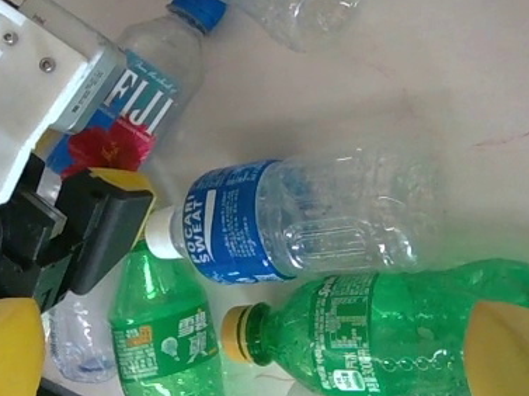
Question: If the image gets a direction arrow showing which way the gripper must move to reach the white cap at (157,229), does it point left or right?
Answer: left

Question: Between the claim that the yellow cap at (236,319) is further left than the green bottle at (366,337) and the claim that the green bottle at (366,337) is further left than the yellow cap at (236,319), which is mistaken, the first claim or the second claim?
Answer: the second claim

Question: In a mirror-image copy of this picture, where would the green bottle at (366,337) be relative to the yellow cap at (236,319): right or left?
Answer: left

